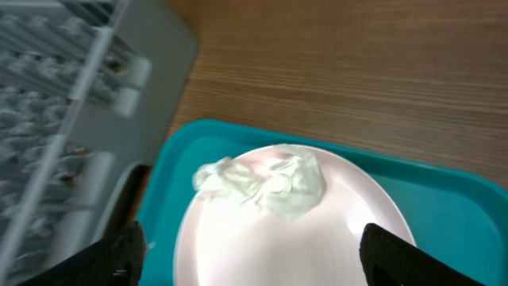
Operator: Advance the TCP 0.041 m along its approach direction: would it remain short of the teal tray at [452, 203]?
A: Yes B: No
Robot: A: Yes
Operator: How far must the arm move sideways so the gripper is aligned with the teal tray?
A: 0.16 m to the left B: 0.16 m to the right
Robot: B: 0.16 m to the right
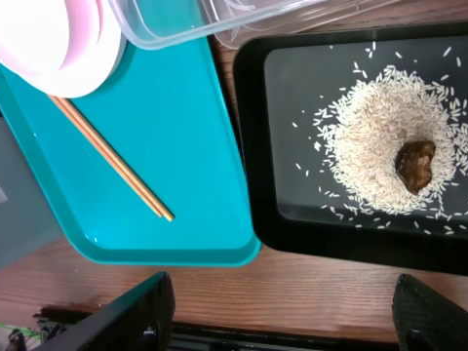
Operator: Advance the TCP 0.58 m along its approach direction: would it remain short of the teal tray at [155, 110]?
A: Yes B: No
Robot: B: No
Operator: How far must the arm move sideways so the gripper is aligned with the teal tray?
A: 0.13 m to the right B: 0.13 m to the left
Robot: B: 0.13 m to the left
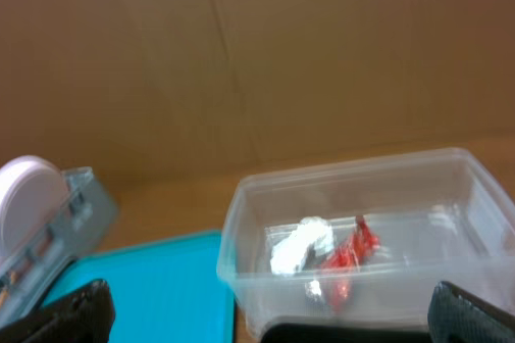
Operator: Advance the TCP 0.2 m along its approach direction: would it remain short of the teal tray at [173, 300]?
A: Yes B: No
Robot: A: Yes
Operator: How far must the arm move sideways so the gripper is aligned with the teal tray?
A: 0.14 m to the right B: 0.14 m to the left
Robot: B: 0.14 m to the left
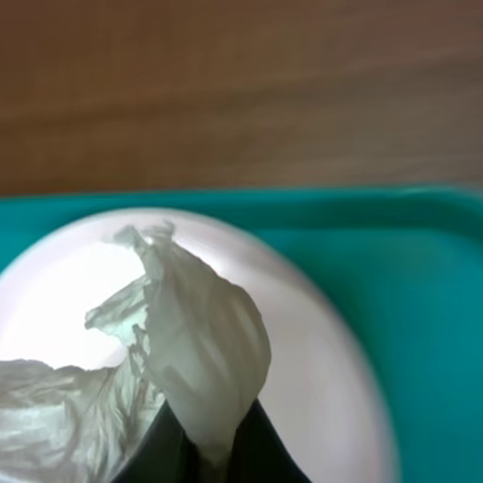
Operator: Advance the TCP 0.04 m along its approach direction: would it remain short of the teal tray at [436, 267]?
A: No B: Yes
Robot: B: Yes
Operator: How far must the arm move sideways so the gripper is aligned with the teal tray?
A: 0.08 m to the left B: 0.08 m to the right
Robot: B: 0.08 m to the right
